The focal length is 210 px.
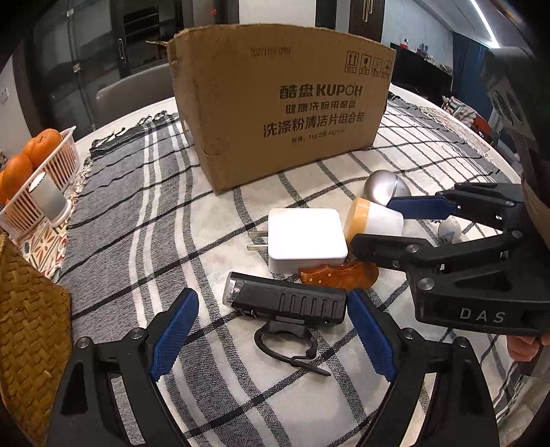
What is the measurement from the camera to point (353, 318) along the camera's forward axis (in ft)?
0.33

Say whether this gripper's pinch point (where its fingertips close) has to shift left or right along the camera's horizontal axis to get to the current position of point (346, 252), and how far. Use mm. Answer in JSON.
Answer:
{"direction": "right", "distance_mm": 49}

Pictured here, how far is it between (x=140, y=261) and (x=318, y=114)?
0.689 feet

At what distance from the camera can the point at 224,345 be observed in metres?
0.12

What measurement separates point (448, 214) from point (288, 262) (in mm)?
124

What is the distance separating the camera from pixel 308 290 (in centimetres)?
11.6

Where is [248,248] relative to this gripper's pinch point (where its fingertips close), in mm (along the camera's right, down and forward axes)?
(-18, -24, 31)

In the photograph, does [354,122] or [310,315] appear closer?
[310,315]

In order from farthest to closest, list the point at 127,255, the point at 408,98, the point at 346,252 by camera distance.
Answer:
the point at 408,98 → the point at 127,255 → the point at 346,252

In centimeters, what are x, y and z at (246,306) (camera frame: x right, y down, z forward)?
(-1.4, 4.0, 11.2)

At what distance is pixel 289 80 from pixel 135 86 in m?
0.58

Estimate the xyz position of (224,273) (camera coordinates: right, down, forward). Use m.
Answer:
(-0.035, 0.029, 0.150)

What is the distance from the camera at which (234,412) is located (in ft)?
0.30

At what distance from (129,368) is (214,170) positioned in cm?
16.0

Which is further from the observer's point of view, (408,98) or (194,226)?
(408,98)

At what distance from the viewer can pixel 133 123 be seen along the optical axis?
35.9 cm

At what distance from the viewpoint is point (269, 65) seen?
119mm

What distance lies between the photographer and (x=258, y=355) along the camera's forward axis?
11.6 cm

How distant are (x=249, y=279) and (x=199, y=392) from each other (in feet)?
0.27

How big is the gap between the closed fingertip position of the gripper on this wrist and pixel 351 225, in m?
0.07

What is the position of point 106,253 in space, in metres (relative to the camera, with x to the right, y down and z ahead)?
(-0.160, 0.019, 0.157)

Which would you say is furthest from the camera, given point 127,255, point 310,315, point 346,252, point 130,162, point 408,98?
point 408,98

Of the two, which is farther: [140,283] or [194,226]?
[194,226]

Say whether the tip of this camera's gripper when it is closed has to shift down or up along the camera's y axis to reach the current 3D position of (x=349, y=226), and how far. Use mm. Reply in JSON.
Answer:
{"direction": "up", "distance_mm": 40}

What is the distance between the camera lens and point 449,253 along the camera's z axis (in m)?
0.07

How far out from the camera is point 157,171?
229 millimetres

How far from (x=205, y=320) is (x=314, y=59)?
21.7cm
